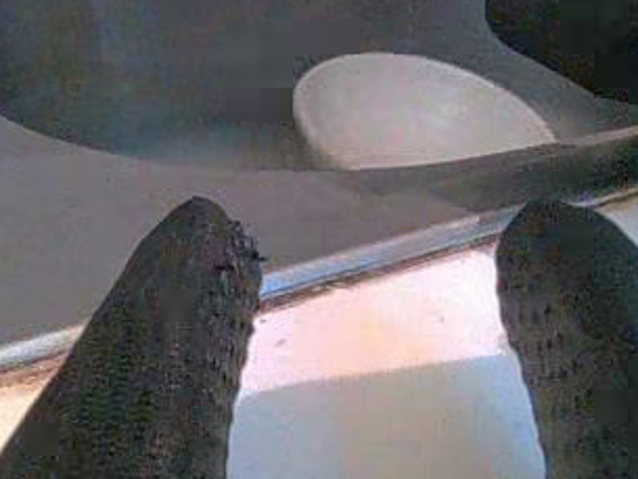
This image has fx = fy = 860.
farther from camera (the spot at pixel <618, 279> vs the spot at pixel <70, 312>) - The spot at pixel <70, 312>.
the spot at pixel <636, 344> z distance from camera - 3 in.
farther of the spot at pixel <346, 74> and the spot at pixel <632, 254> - The spot at pixel <346, 74>.
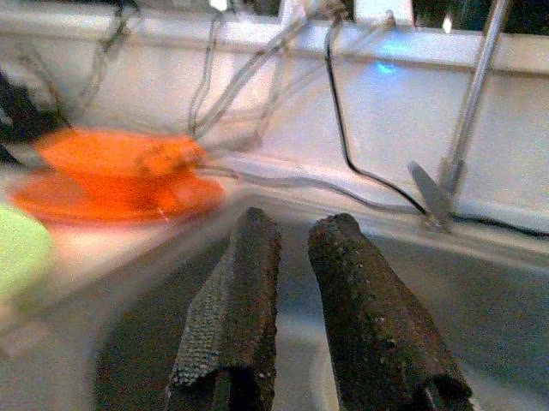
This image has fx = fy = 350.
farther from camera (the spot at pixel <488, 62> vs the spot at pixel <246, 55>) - The spot at pixel <246, 55>.
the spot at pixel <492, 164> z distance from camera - 17 in.
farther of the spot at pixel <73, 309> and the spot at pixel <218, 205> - The spot at pixel <218, 205>.
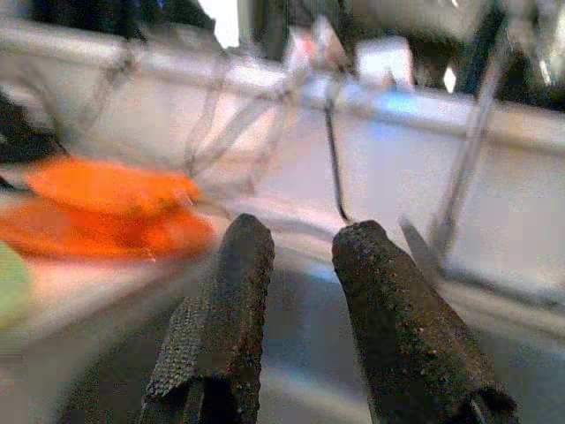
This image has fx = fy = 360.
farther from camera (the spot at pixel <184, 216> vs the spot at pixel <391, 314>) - The spot at pixel <184, 216>.
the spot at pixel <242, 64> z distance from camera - 20 in.
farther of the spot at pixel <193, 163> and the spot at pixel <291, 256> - The spot at pixel <193, 163>.
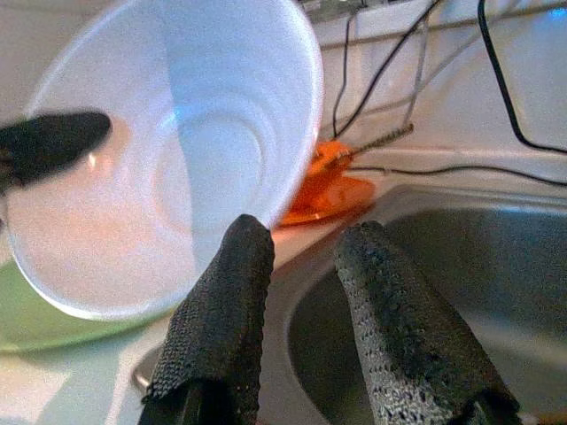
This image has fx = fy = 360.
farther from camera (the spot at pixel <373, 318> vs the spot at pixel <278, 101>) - The spot at pixel <278, 101>.
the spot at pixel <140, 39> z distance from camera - 7 in.
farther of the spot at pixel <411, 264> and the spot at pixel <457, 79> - The spot at pixel <457, 79>.
